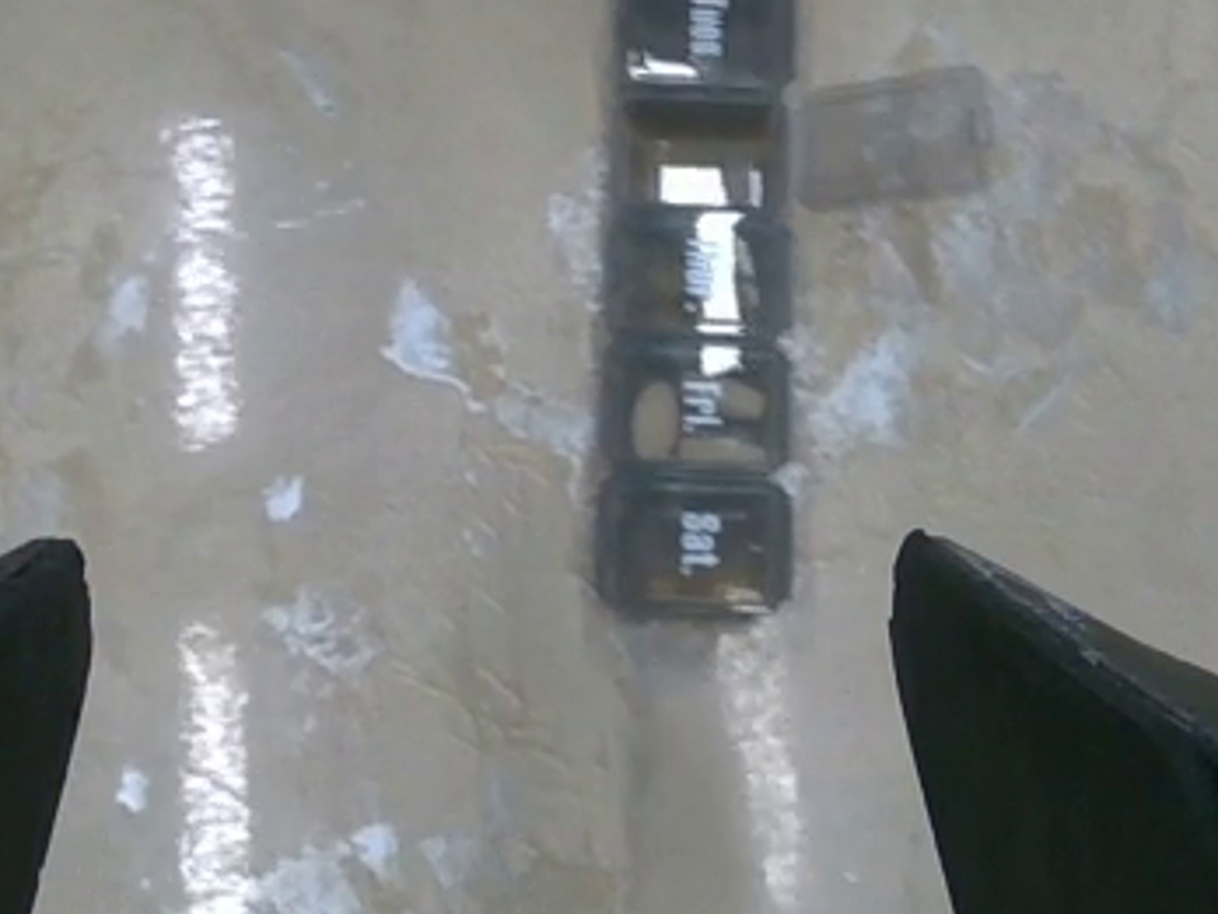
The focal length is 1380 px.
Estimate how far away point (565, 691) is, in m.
0.295
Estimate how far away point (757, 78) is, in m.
0.303
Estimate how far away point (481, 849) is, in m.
0.289
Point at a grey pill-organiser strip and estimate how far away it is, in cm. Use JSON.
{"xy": [694, 397], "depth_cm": 28.8}
